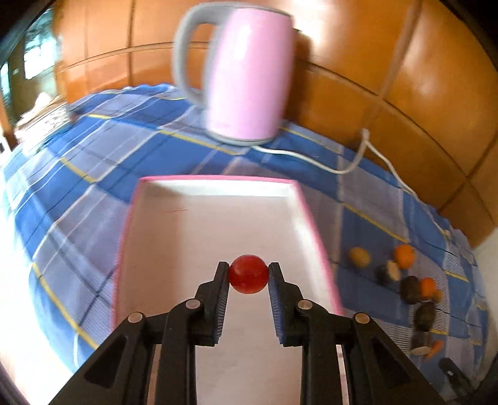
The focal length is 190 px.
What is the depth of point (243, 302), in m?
0.16
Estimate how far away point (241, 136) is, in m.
0.29
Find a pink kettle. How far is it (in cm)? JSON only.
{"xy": [248, 69], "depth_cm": 20.4}
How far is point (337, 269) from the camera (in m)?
0.20
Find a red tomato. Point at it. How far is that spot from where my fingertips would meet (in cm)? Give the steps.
Where the fingertips would meet: at (246, 267), depth ≈ 13.1 cm
Red tomato: at (248, 273), depth ≈ 10.5 cm
Forward = object depth − fingertip depth = 10.5 − 13.1 = -2.6 cm
Right of the fingertips ≈ 0.1 cm
Down from the fingertips ≈ -0.3 cm
Total distance = √(forward² + right² + down²) = √((-2.6)² + 0.1² + (-0.3)²) = 2.6 cm
